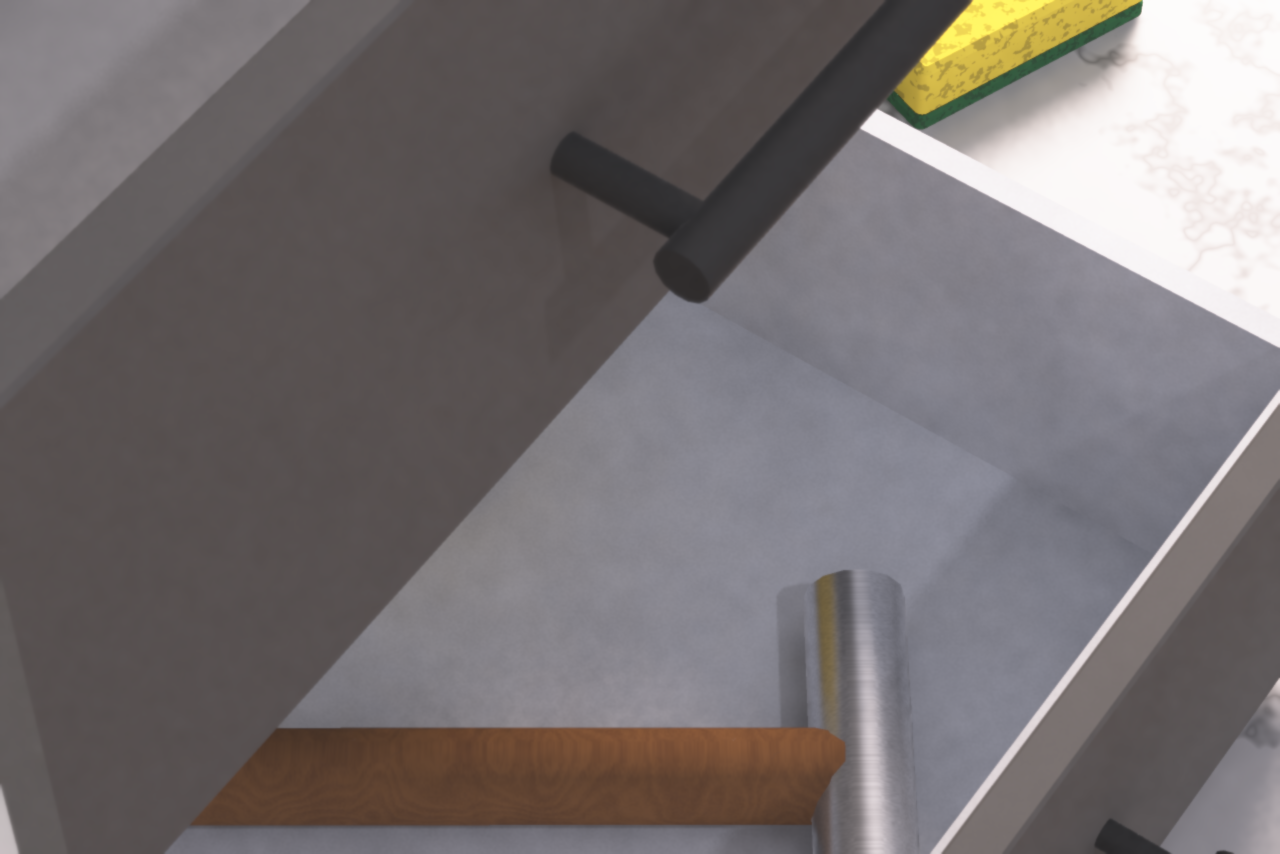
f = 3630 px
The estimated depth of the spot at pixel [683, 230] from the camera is 571mm.
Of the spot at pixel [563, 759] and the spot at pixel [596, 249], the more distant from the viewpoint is the spot at pixel [563, 759].
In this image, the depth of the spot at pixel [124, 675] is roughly 542mm.
